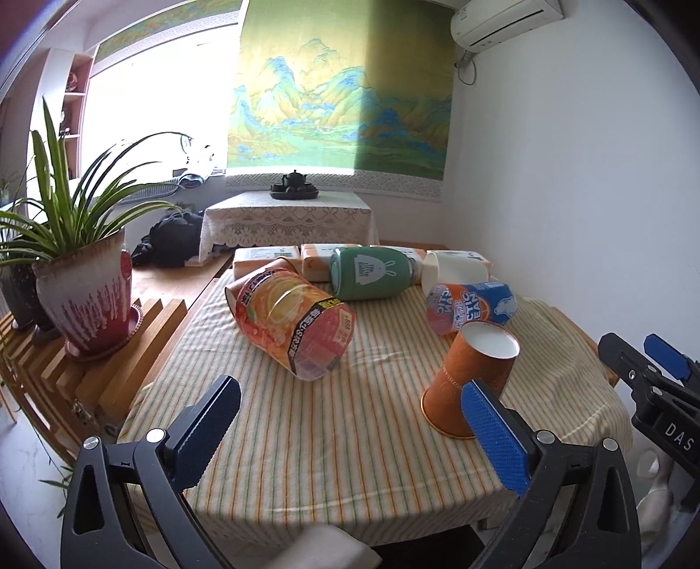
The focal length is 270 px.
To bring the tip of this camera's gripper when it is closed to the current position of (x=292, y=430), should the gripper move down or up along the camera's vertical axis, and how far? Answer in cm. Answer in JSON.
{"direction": "down", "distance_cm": 7.3}

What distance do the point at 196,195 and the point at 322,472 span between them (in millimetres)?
1877

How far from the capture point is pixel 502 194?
3.902ft

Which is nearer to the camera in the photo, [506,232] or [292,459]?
[292,459]

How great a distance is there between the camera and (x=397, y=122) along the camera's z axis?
146.0 cm

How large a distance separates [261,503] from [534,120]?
150.7cm

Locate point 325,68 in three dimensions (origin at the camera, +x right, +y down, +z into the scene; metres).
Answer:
(-0.160, -1.442, 1.234)

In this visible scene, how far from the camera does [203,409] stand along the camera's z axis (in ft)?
0.25

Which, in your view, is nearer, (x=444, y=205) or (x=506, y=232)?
(x=506, y=232)

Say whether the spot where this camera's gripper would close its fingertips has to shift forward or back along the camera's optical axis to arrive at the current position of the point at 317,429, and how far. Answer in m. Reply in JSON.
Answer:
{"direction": "forward", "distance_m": 0.069}

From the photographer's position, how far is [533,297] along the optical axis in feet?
3.30

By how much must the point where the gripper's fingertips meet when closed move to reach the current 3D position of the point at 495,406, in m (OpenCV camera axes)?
(0.052, 0.004, -0.049)

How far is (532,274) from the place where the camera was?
101.7 centimetres

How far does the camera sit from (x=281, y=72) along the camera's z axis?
3.983ft

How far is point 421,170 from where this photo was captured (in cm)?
163.5

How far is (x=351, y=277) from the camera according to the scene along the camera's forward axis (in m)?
0.35

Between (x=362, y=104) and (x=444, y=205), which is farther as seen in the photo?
(x=444, y=205)

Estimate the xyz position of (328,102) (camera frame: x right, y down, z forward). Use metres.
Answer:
(-0.142, -1.221, 1.359)

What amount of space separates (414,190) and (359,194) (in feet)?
1.24

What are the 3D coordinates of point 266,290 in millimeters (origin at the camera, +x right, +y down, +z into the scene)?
(-77, -7, 237)

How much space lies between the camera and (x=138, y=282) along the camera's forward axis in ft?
3.31

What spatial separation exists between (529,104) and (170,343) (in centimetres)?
157.1

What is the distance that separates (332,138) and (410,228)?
818 millimetres

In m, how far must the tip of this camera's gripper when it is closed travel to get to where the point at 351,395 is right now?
0.12

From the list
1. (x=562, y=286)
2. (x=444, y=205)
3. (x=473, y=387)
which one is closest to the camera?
(x=473, y=387)

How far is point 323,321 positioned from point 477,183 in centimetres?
160.5

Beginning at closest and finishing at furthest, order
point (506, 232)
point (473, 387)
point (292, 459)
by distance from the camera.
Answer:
point (473, 387) < point (292, 459) < point (506, 232)
